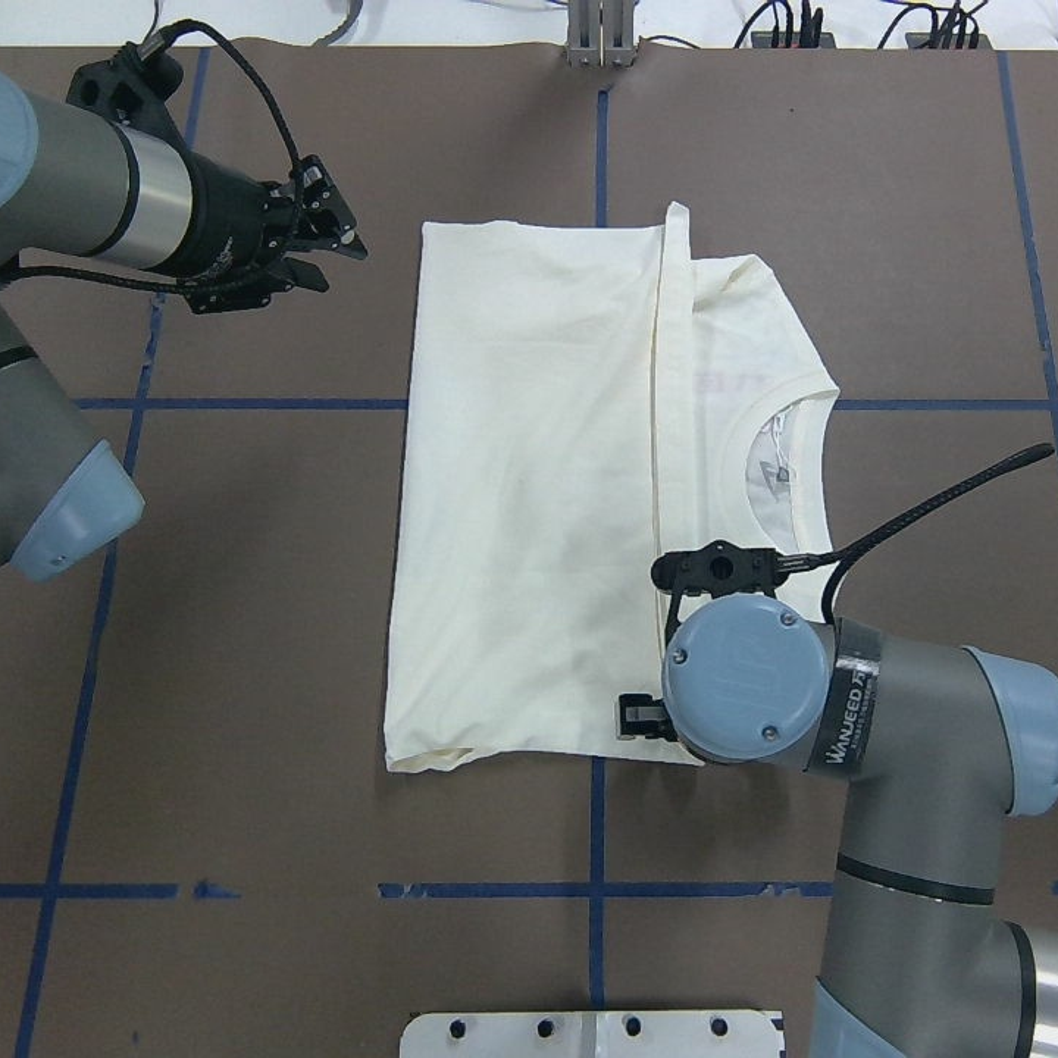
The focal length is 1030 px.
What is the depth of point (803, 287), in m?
0.94
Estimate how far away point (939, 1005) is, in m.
0.46
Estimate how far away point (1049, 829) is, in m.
0.78
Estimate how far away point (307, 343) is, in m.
0.92
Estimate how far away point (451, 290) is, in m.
0.92
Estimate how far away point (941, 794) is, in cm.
47.8
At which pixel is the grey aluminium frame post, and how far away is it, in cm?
(600, 33), 99.1 cm
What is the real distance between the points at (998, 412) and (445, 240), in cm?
51.9
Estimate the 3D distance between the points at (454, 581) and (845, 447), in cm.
35.3
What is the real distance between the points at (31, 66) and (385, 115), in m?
0.36
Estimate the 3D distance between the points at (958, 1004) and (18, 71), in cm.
115.6
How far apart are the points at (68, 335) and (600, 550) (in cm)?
52.0
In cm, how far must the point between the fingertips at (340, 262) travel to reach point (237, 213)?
15.6
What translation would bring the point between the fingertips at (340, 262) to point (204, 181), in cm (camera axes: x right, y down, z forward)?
-3.0, -0.2, -17.1
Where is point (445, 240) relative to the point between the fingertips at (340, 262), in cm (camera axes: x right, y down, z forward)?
4.8, -6.6, 17.7
